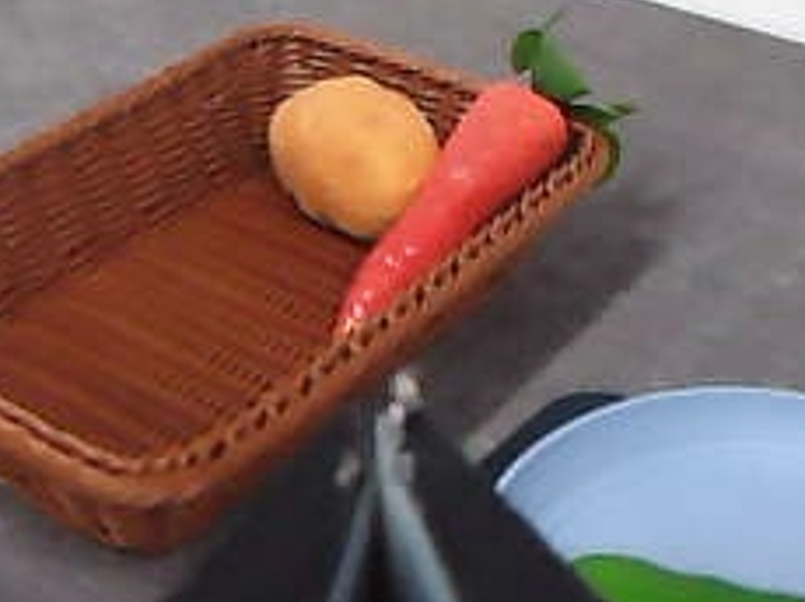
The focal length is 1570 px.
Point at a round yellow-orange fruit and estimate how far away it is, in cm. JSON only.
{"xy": [351, 155], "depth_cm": 62.9}
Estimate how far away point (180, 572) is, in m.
0.51
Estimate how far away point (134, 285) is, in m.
0.63
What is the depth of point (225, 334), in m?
0.60
